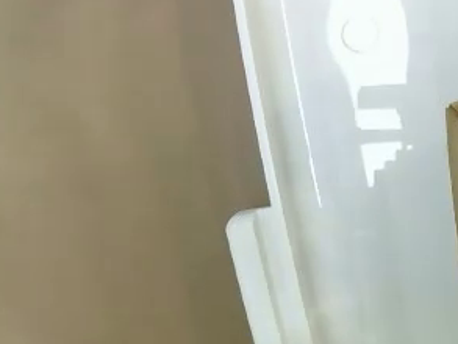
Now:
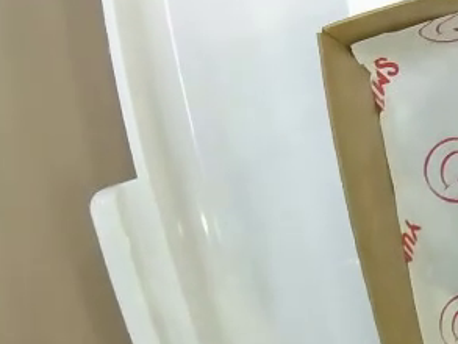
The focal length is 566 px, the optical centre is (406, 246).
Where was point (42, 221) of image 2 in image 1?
[151, 233]
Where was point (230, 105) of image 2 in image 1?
[346, 148]
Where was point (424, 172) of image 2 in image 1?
out of view
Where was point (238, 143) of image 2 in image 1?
[351, 180]
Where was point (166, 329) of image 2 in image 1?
[283, 334]
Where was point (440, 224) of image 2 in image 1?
out of view
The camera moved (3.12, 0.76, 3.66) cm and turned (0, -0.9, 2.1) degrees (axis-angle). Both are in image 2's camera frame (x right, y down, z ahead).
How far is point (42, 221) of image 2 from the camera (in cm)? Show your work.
In image 1: (151, 233)
Lens distortion: too large to triangulate
Estimated depth ≈ 16.9 cm
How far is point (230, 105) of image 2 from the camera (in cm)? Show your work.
In image 1: (346, 148)
Lens distortion: too large to triangulate
Estimated depth ≈ 15.1 cm
